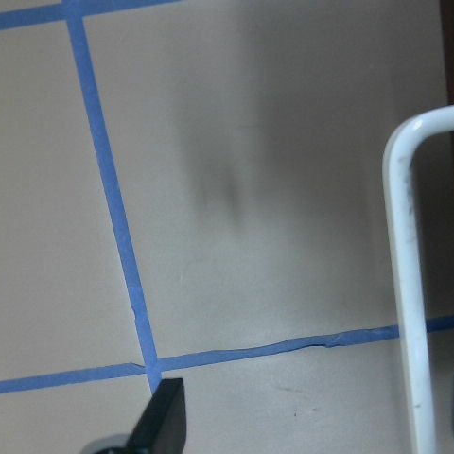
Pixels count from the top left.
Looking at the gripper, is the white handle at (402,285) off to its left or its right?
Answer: right
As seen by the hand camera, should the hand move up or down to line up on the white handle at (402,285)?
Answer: up
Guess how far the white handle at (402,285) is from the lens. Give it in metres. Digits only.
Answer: 0.147
